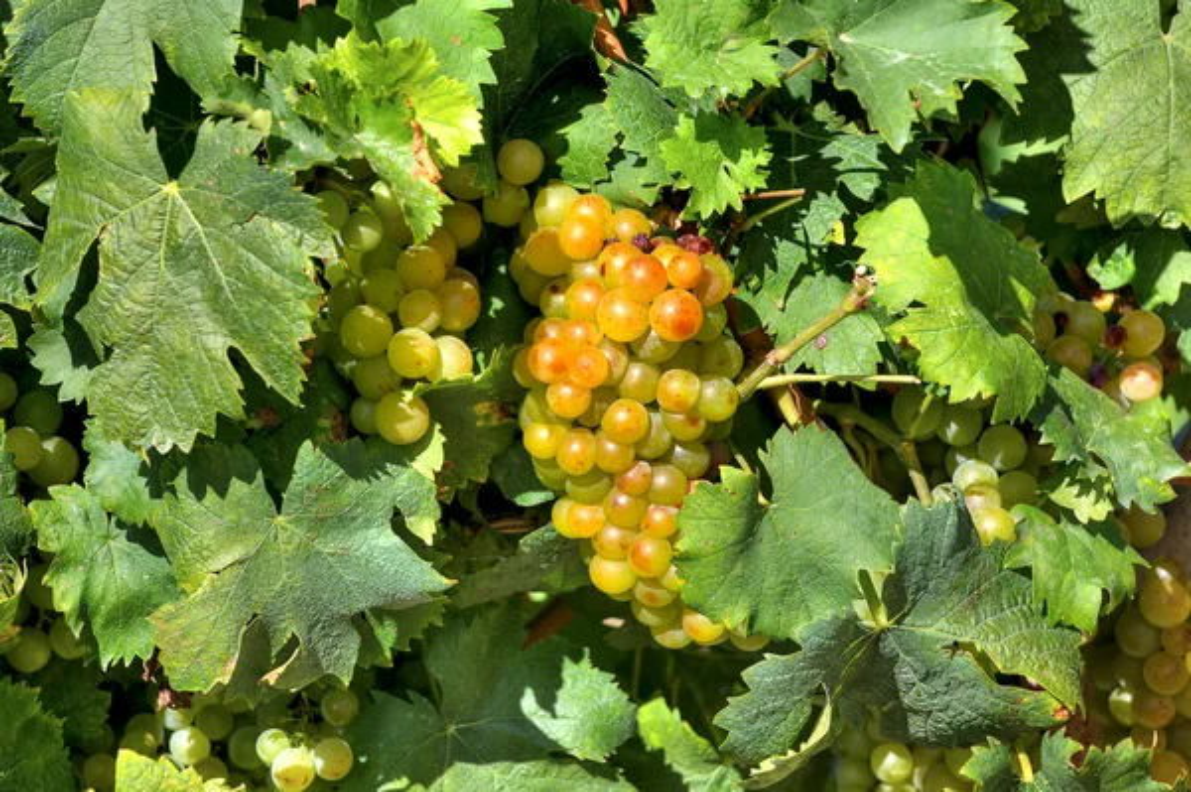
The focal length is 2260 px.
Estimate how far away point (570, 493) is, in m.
0.700
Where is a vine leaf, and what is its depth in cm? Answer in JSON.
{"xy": [920, 652], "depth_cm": 71.3}
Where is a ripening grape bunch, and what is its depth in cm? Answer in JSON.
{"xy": [620, 384], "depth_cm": 68.7}
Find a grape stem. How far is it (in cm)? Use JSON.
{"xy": [838, 380], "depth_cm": 70.2}
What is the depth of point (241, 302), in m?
0.663
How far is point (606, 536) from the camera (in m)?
0.699
